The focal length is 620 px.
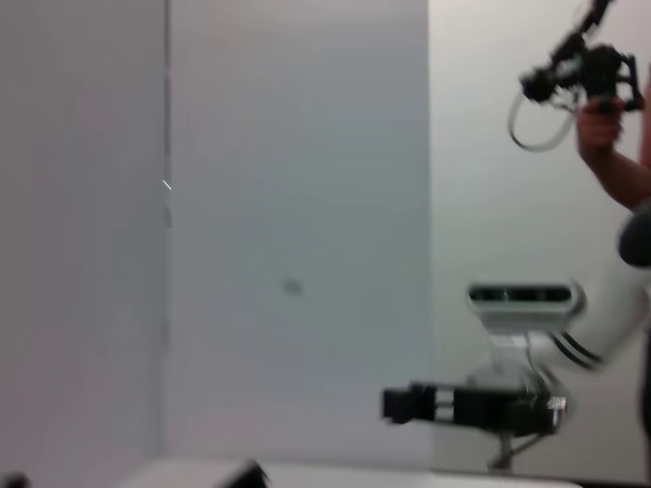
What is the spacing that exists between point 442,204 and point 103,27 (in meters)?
1.08

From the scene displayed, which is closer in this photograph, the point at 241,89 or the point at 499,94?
the point at 241,89

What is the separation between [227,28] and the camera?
3.256 ft

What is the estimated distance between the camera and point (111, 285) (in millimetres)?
854

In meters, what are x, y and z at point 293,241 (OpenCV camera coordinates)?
(-0.039, -0.009, 0.960)

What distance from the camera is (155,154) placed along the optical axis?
37.76 inches

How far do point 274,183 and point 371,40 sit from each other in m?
0.27

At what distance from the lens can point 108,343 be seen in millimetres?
847

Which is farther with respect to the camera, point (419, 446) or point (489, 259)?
point (489, 259)

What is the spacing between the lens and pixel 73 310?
0.78 m

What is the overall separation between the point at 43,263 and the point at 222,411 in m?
0.37

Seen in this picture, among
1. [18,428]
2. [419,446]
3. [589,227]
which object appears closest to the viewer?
[18,428]

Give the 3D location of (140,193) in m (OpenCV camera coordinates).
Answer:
(-0.263, -0.079, 0.921)

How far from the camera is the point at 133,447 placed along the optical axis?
91.0cm

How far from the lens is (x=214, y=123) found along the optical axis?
3.232ft

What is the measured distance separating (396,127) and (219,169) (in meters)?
0.28

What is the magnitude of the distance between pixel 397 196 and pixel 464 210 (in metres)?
0.80

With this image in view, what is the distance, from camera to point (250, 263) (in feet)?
3.17

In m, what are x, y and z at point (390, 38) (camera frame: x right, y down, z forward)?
(0.109, -0.322, 0.957)

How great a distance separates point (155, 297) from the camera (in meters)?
0.95

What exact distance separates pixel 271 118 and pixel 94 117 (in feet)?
0.89

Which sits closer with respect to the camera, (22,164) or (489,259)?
(22,164)

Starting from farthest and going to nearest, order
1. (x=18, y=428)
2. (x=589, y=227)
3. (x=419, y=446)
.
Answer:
(x=589, y=227) > (x=419, y=446) > (x=18, y=428)
